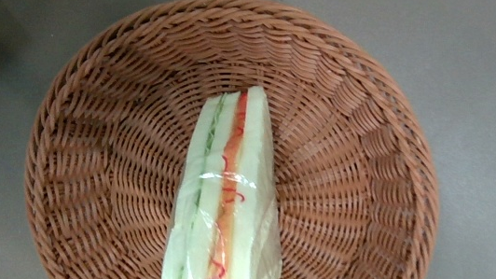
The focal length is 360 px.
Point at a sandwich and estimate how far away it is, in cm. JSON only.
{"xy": [224, 212], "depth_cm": 20.1}
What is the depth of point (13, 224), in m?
0.325
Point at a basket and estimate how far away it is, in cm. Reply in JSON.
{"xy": [377, 166], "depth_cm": 27.0}
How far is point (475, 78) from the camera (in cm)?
27.3
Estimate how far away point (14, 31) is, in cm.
28.8
